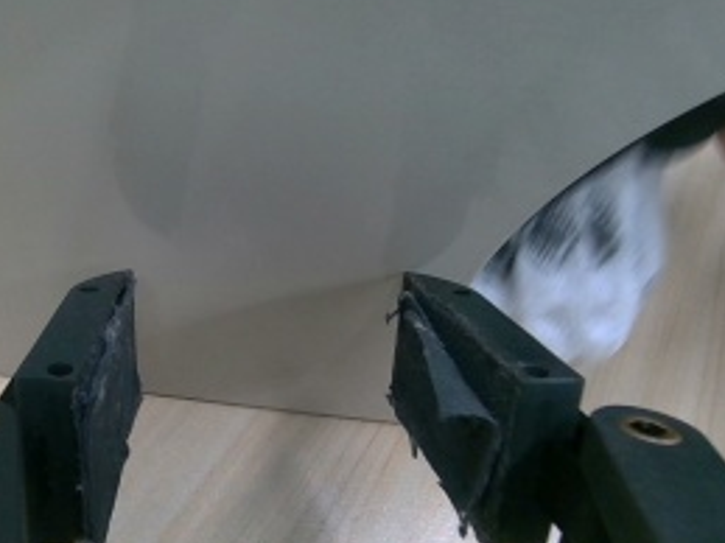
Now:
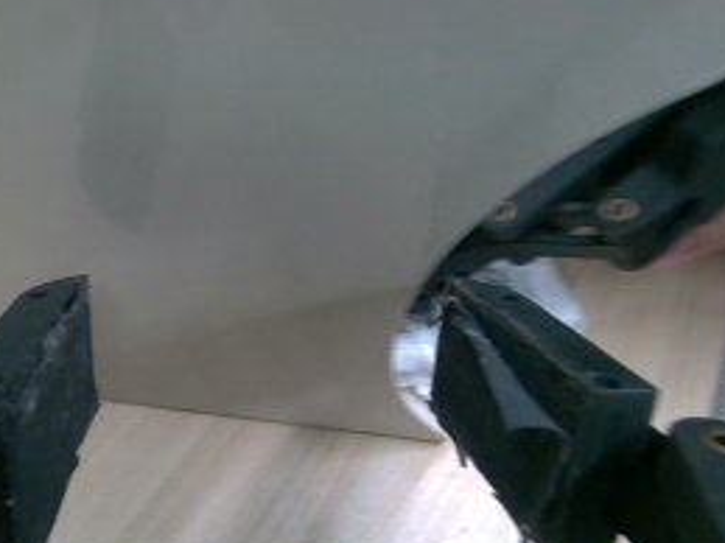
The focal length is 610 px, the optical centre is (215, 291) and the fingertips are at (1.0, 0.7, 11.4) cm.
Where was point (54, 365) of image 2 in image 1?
[116, 356]
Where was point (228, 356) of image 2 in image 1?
[250, 345]
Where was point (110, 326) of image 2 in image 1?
[148, 319]
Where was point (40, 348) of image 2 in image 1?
[102, 339]
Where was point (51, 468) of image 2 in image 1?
[110, 456]
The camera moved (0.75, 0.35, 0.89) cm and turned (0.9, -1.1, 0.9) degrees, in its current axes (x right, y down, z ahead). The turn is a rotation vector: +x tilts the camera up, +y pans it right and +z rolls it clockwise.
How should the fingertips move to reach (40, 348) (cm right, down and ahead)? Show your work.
In image 1: (102, 339)
Lens distortion: small
Corrected for the turn = (102, 339) rotated by (-0.9, 1.1, -0.9) degrees = (115, 350)
Disparity in x = 115 - 40 = 75 px
Pixels from centre = 115 - 215 = -100 px
Depth = (focal length * move right - pixels from centre * move ahead) / disparity = (610 * 0.75 - (-100) * 0.89) / 75 = (457.5 - (-89)) / 75 = 546.5 / 75 = 7.3 cm
Right of the camera = (x - centre x) * depth / focal length = (40 - 215) * 7.3 / 610 = -2.1 cm
Down from the camera = (y - centre y) * depth / focal length = (348 - 291) * 7.3 / 610 = 0.7 cm
Offset = (right, down, depth) - fingertips = (-2.1, 0.7, 7.3) - (1.0, 0.7, 11.4) = (-3.1, 0.0, -4.1) cm
Would closing now pinch that exact spot? maybe
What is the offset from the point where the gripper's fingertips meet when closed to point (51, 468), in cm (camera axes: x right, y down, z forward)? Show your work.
In image 1: (110, 456)
Lens distortion: small
Corrected for the turn = (110, 456) rotated by (-0.9, 1.1, -0.9) degrees = (124, 467)
Disparity in x = 124 - 51 = 73 px
Pixels from centre = 124 - 215 = -91 px
Depth = (focal length * move right - pixels from centre * move ahead) / disparity = (610 * 0.75 - (-91) * 0.89) / 73 = (457.5 - (-80.99)) / 73 = 538.49 / 73 = 7.4 cm
Right of the camera = (x - centre x) * depth / focal length = (51 - 215) * 7.4 / 610 = -2.0 cm
Down from the camera = (y - centre y) * depth / focal length = (468 - 291) * 7.4 / 610 = 2.1 cm
Offset = (right, down, depth) - fingertips = (-2.0, 2.1, 7.4) - (1.0, 0.7, 11.4) = (-3.0, 1.4, -4.0) cm
Would closing now pinch that exact spot? maybe
